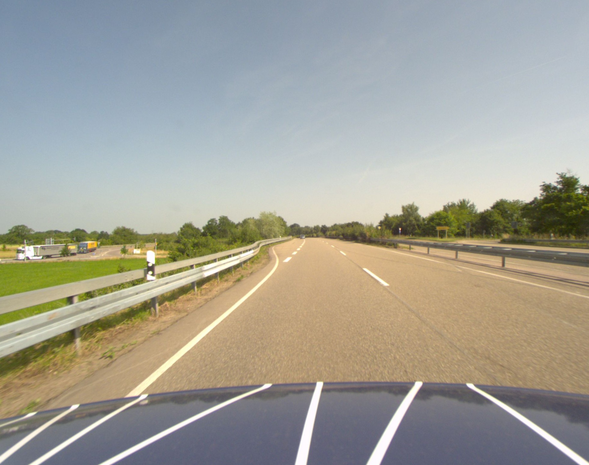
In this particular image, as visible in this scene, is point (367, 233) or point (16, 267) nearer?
point (367, 233)

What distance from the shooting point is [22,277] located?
5457 cm

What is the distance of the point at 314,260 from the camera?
1724 centimetres

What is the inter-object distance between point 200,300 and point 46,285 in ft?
160

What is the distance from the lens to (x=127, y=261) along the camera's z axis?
8324 centimetres

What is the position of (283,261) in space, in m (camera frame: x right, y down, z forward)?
(-0.56, 1.76, 17.64)

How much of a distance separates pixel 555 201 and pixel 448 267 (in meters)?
32.9

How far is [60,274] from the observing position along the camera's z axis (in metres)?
58.0

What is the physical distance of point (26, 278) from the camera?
5282 centimetres

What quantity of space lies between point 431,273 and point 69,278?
2332 inches

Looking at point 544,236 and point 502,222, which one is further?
point 502,222

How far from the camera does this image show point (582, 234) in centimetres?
2882

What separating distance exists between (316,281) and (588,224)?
3666 cm

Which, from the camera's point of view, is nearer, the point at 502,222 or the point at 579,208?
the point at 579,208

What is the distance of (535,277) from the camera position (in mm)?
9540

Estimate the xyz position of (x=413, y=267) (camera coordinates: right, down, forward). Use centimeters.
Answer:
(527, 155, 1236)

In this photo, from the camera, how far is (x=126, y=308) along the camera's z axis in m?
5.05

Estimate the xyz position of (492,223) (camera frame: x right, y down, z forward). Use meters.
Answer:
(53.67, -2.43, 74.19)

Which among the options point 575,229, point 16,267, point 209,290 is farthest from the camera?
point 16,267

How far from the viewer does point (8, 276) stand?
55.9 meters

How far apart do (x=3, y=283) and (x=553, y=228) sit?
7667 cm

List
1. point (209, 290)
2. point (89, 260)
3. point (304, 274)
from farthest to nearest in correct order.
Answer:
point (89, 260)
point (304, 274)
point (209, 290)

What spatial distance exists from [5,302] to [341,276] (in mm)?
38850
